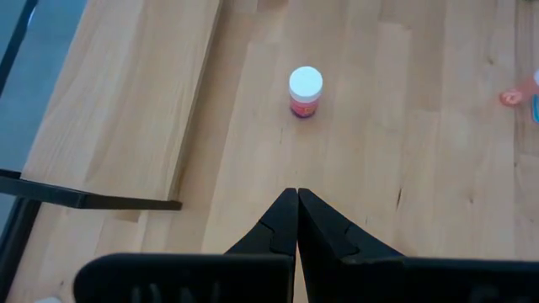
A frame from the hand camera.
Query: Which way must the small bottle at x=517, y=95 move to reach the white cap at x=306, y=83, left or right?
Result: Left
Query: is the white cap at x=306, y=83 narrow enough for a gripper opening of 20 mm?
Result: Nope
